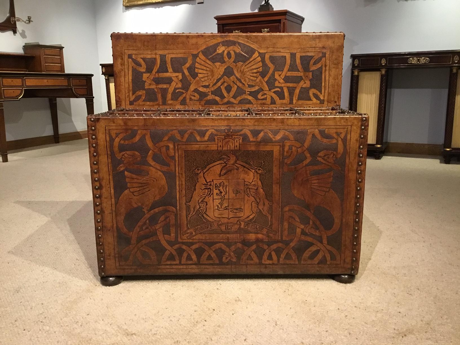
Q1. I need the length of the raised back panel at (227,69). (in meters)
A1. About 0.87 metres

